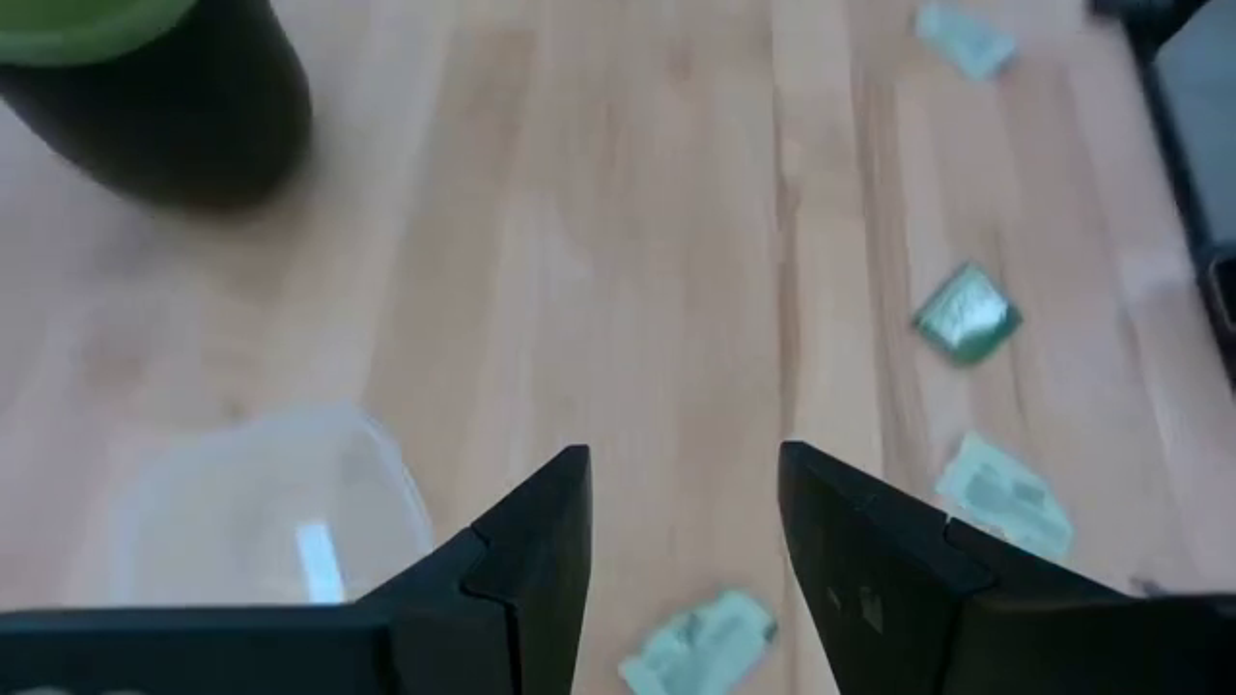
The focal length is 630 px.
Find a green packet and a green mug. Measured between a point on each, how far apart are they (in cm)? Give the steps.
Green packet: pixel (968, 317), depth ≈ 30.8 cm
Green mug: pixel (157, 85), depth ≈ 21.7 cm
Difference in the image plane ≈ 34.3 cm
Depth difference = 30.8 − 21.7 = 9.1 cm
Distance = √(difference in the image plane² + depth difference²) = √(34.3² + 9.1²) = 35.5 cm
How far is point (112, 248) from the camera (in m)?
0.285
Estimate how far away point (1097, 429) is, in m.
0.293
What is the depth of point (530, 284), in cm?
29.7
